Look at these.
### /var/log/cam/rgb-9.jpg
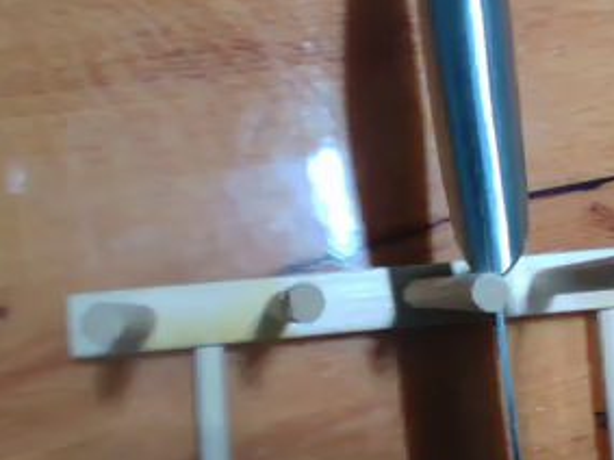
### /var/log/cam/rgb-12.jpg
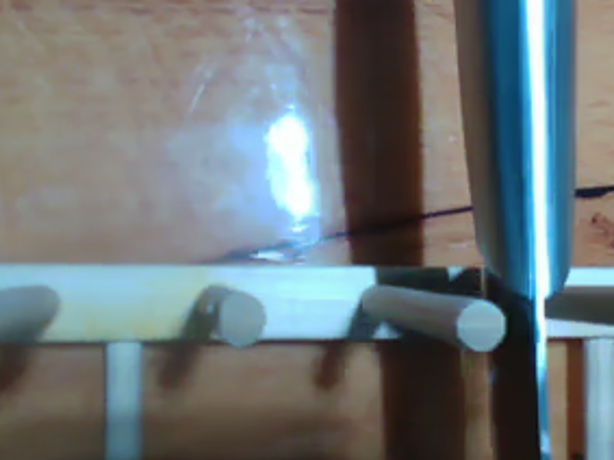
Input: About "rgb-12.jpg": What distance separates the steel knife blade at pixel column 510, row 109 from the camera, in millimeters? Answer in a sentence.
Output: The depth of the steel knife blade at pixel column 510, row 109 is 174 millimetres.
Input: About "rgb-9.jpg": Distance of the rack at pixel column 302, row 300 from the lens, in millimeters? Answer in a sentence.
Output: The depth of the rack at pixel column 302, row 300 is 268 millimetres.
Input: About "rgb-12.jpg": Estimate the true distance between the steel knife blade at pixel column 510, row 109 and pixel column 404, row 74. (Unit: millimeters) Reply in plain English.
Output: Straight-line distance, the steel knife blade at pixel column 510, row 109 to pixel column 404, row 74: 108 millimetres.
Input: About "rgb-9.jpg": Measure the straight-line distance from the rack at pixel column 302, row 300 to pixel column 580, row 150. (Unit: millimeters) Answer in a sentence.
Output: A straight line from the rack at pixel column 302, row 300 to pixel column 580, row 150 would be 106 millimetres long.
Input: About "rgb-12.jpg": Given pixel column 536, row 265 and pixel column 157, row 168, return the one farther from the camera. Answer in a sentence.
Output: Out of pixel column 536, row 265 and pixel column 157, row 168, the one further from the camera is pixel column 157, row 168.
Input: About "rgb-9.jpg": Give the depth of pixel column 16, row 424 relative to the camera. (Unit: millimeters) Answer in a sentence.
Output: Seen from the camera, pixel column 16, row 424 lies at a depth of 277 millimetres.
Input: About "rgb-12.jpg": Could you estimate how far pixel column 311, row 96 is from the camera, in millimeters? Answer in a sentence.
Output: The camera is separated from pixel column 311, row 96 by 276 millimetres.
